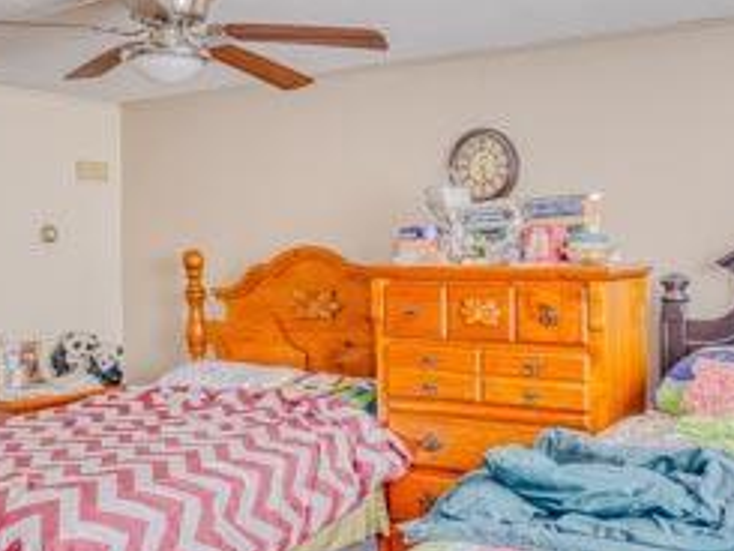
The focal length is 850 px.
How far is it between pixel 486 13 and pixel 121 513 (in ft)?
7.15

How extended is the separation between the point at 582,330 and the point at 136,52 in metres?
1.83

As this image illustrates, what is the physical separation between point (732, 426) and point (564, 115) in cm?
167

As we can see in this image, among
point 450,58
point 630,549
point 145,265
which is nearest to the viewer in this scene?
point 630,549

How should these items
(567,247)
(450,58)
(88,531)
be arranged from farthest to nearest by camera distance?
1. (450,58)
2. (567,247)
3. (88,531)

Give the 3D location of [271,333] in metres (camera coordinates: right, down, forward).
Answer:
(-0.49, 0.31, 4.43)

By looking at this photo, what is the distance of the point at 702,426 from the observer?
8.45ft

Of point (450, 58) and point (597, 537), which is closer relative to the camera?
point (597, 537)

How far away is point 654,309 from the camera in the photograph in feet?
11.5

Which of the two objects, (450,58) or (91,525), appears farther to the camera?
(450,58)

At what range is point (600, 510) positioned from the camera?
1667mm

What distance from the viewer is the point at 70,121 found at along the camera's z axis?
16.1 ft

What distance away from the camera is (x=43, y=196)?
4785mm

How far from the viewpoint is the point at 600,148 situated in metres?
3.61

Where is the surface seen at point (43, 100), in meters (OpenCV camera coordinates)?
(-1.79, -0.97, 4.75)

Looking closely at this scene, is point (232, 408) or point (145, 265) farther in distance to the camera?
point (145, 265)

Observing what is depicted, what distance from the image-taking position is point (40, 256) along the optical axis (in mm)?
4771

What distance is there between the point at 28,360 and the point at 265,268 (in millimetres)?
1418

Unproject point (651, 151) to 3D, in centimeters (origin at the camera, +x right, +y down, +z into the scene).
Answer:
(119, -52, 350)

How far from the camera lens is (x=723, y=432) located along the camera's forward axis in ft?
8.17

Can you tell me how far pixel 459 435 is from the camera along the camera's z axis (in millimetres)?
3421

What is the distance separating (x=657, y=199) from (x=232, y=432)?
6.41ft

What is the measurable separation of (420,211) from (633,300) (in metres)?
1.18
